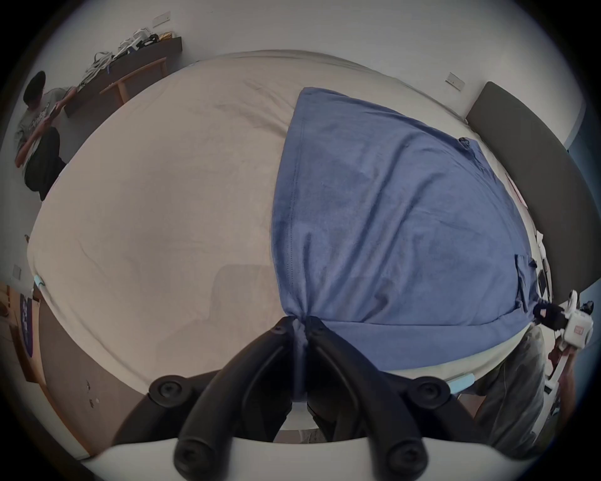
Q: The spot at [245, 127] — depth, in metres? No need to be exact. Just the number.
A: 0.21
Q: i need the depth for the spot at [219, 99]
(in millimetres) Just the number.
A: 259
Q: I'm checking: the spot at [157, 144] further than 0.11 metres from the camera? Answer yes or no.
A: yes
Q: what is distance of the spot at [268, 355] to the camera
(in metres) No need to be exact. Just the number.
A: 0.07
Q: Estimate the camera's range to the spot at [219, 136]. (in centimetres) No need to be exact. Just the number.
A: 20
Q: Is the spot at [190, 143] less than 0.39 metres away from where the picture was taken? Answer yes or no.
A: yes
